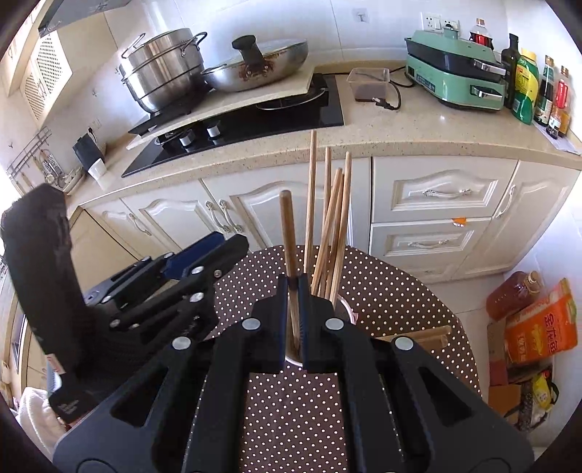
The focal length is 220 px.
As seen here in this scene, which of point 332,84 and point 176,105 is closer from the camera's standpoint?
point 176,105

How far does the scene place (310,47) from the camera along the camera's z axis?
25.43 inches

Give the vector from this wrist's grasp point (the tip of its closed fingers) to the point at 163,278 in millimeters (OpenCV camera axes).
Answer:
(-99, 4, 16)

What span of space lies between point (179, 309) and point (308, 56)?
90.4 centimetres

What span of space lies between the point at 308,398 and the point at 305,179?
40.0 centimetres

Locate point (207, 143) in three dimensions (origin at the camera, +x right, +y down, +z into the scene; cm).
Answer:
(-21.8, -20.6, 51.6)

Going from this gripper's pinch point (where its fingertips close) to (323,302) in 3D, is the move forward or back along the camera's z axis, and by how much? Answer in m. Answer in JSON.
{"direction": "back", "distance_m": 0.034}

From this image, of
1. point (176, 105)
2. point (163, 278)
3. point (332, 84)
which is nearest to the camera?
point (163, 278)

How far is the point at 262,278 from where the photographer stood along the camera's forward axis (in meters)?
0.348

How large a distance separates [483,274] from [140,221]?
145.0cm

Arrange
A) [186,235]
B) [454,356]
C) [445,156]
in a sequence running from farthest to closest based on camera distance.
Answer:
[186,235]
[445,156]
[454,356]

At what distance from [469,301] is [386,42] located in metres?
1.142

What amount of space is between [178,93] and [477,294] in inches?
56.31

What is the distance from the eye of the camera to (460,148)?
1.070ft

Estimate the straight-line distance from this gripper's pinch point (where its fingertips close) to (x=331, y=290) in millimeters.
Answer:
77

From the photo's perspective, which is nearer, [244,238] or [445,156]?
[244,238]

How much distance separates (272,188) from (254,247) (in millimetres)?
275

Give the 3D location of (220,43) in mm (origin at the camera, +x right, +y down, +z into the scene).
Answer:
(-286, -721, 641)

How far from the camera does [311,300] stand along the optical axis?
96 mm

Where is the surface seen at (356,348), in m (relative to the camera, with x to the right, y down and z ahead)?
(0.021, 0.041, 0.064)

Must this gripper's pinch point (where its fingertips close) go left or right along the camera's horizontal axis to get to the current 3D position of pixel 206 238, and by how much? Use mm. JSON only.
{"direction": "left", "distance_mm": 68}

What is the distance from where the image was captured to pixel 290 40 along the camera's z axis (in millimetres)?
466

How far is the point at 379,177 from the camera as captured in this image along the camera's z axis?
1.419 ft

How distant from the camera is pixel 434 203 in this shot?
0.464 meters

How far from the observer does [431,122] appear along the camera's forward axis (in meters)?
0.371

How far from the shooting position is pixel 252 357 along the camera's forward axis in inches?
2.61

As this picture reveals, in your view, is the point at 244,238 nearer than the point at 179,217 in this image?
Yes
